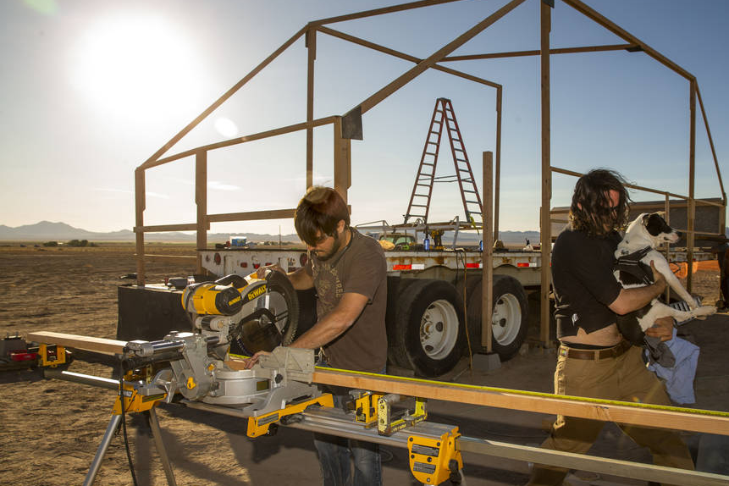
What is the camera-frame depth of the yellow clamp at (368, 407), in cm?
187.7
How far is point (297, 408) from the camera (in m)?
1.96
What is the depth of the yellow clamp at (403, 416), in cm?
185.6
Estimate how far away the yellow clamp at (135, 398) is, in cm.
218.2
